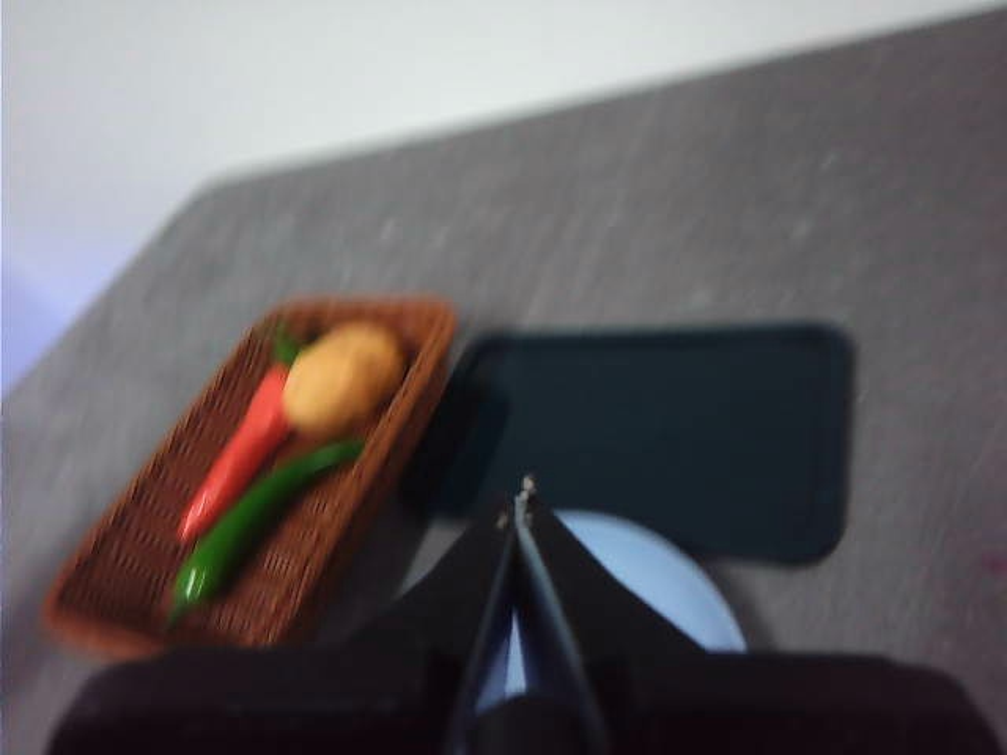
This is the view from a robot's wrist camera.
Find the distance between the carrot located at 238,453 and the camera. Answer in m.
0.510 metres

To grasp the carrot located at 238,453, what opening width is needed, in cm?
2.9 centimetres

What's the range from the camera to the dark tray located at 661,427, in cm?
43.3 centimetres

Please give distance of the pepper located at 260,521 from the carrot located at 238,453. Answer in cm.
6.4 centimetres

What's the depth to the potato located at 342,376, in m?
0.484 metres

